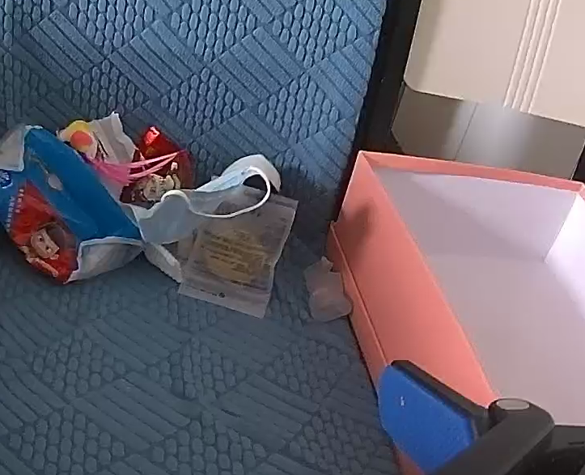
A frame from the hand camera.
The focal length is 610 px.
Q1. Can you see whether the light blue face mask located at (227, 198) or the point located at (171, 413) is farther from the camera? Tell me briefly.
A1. The more distant is the light blue face mask.

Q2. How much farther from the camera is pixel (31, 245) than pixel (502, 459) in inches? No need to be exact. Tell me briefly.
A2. That's about 16 in.

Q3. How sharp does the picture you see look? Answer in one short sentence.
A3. The picture looks a little soft, without much fine detail.

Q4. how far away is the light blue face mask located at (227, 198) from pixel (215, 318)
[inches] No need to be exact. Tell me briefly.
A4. Close to 4 in.

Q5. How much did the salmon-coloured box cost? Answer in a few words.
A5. Can't tell from the photo.

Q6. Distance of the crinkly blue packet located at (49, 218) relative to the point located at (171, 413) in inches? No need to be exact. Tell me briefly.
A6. My estimate is 8 in.

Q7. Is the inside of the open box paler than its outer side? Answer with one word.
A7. Yes

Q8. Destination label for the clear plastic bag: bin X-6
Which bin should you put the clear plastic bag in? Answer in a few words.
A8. Bin X-6

